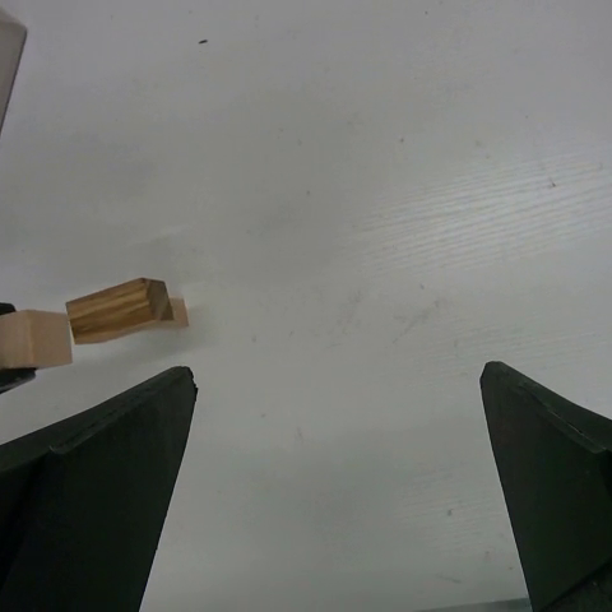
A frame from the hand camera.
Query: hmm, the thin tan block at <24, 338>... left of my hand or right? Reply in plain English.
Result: It's left for the thin tan block at <24, 338>.
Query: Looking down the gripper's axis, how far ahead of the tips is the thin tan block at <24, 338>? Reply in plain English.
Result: 79 millimeters ahead.
